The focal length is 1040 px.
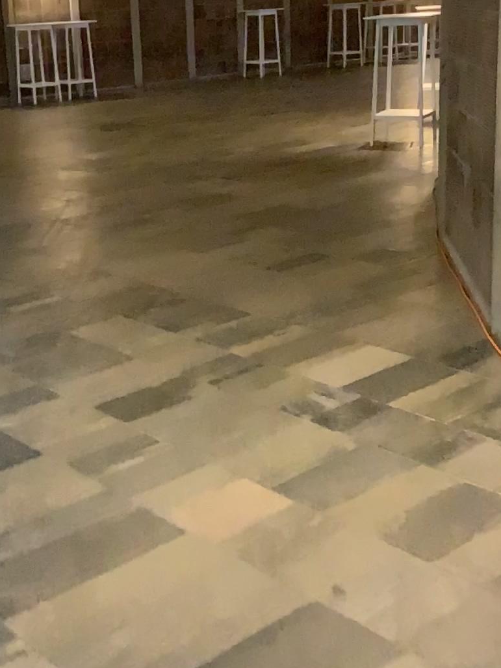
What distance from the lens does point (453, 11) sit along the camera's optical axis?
189 inches

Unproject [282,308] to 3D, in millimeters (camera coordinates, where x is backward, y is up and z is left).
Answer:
(-4804, 119, -148)

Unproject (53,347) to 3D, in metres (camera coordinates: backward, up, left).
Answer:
(-4.37, -0.06, 0.83)

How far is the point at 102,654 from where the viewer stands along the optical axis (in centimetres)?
240

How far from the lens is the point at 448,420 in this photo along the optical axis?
3604 millimetres

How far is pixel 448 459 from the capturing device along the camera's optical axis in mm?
3317

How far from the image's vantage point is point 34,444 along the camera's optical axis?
136 inches

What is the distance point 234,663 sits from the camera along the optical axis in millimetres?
2360

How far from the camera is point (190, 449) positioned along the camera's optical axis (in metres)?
3.42

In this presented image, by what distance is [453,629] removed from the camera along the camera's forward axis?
248 centimetres

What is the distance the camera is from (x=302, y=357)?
4225 mm
